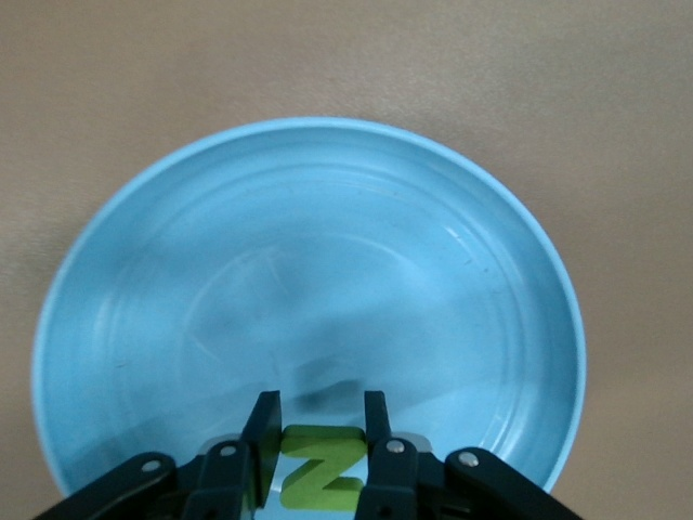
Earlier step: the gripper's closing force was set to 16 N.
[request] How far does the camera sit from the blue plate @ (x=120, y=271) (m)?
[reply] About 0.149 m.
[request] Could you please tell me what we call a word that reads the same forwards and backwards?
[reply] A palindrome
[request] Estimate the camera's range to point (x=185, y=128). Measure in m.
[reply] About 0.155 m.
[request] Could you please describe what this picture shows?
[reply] A black robotic gripper holds a green Z- or N-shaped piece over a round light-blue dish on a plain tan surface.
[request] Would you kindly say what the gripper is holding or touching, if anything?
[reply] It is holding a green piece shaped like a letter Z or N between its black jaws.
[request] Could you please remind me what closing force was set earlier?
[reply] 16 N
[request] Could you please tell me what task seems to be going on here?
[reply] The gripper seems to be placing a green letter-shaped piece onto a blue dish, or picking it up from there.
